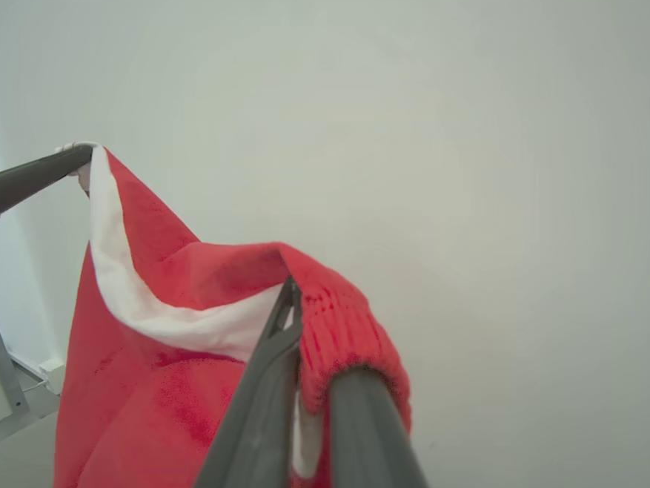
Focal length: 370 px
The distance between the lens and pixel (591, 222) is 0.325 m.
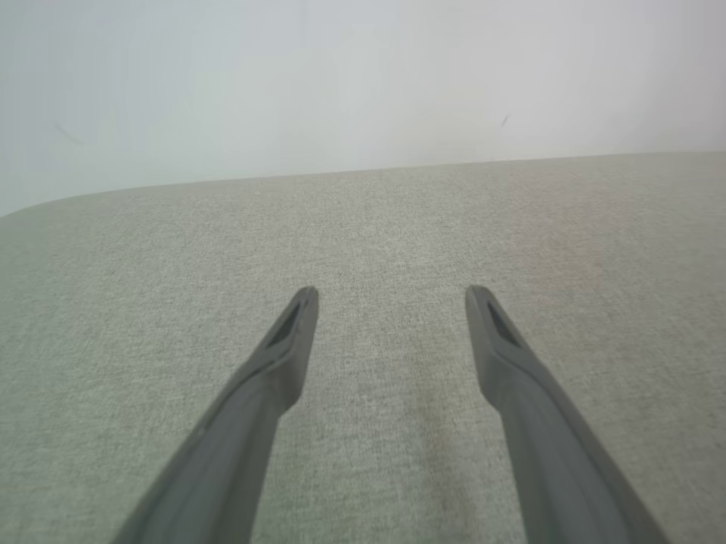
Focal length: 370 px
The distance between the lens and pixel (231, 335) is 0.185 m.
